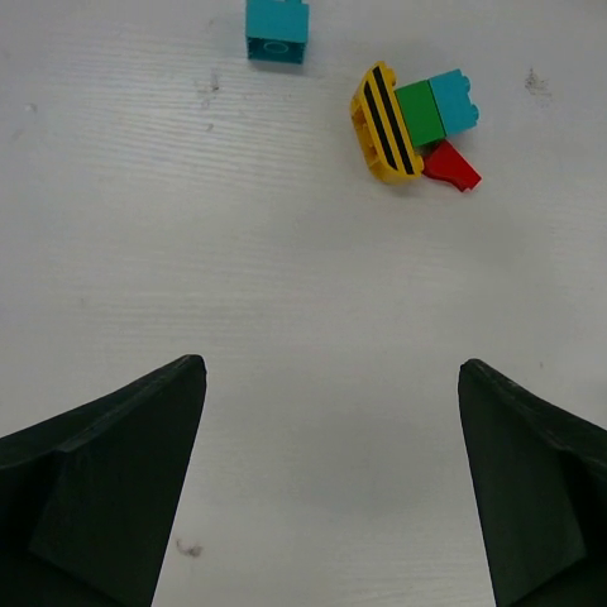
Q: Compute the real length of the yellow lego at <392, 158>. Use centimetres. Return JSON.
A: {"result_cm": 5.8}
